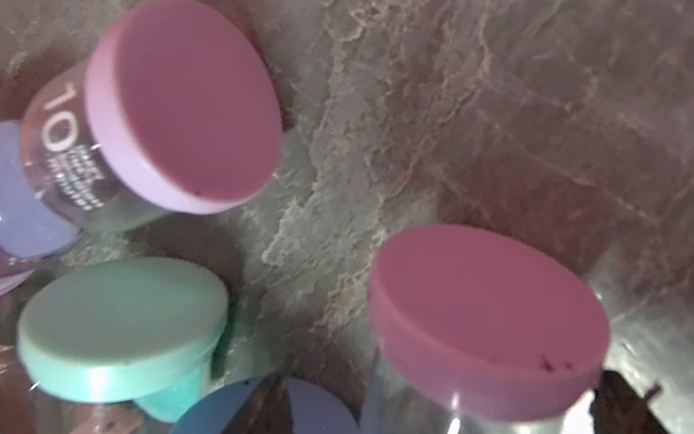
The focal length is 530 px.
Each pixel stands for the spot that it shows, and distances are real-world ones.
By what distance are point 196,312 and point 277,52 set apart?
63 millimetres

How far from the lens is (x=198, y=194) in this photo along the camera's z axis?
11.1cm

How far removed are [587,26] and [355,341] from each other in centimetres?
9.3

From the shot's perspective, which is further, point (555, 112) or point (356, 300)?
point (356, 300)

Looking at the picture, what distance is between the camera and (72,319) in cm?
13.9

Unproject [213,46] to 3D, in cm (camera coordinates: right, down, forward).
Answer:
(-2.9, -3.6, 12.1)

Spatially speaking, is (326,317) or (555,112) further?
(326,317)

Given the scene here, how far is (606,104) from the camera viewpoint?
99mm

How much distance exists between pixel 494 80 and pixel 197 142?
6.2 centimetres

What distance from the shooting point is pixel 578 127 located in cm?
10.3

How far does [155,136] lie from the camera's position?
10.5cm

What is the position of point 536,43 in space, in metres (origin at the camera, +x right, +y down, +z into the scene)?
(0.039, -0.033, 0.102)

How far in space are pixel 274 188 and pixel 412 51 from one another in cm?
5.2

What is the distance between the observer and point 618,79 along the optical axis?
0.315 ft

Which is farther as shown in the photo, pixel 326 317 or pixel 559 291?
pixel 326 317

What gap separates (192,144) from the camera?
0.365 feet

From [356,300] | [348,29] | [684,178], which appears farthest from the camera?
[356,300]

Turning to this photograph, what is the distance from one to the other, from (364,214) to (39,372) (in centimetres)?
7.5

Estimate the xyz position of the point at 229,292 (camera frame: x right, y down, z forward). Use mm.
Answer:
(-31, 18, 163)

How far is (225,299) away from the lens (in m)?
0.151

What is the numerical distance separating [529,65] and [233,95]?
0.216ft

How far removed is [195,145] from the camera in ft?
0.366

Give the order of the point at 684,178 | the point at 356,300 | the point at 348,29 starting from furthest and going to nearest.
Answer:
the point at 356,300 → the point at 348,29 → the point at 684,178
